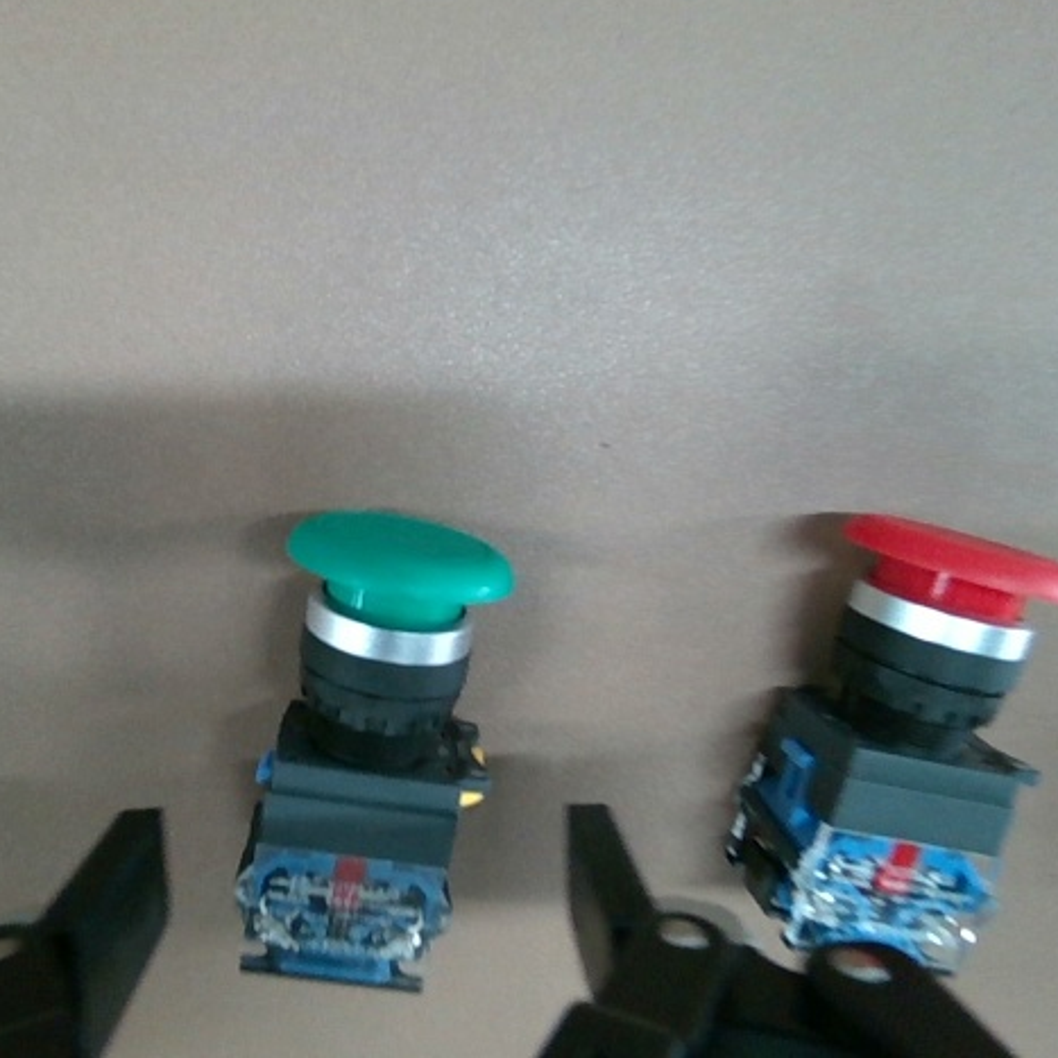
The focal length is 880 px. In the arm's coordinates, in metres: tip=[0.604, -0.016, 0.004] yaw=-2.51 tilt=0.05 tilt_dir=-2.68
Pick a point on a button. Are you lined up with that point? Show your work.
Button: at (384, 721)
Where the gripper would land: (364, 837)
Offset right in the image ≈ 0.003 m
Offset up in the image ≈ 0.028 m
Image right, in the arm's axes = (cos(yaw), sin(yaw)) = (cos(-2.51), sin(-2.51)) = (-0.807, -0.590)
Image up, in the arm's axes = (-sin(yaw), cos(yaw)) = (0.590, -0.807)
Move = offset right × image right + offset up × image up = 0.003 × (-0.807, -0.590) + 0.028 × (0.590, -0.807) = (0.014, -0.024) m
Target = tip + move = (0.604, -0.016) + (0.014, -0.024) = (0.618, -0.040) m
Distance to move = √(0.014² + (-0.024)²) = 0.028 m
Lined up (within 0.02 m)? 0.028 ≥ 0.02, so no
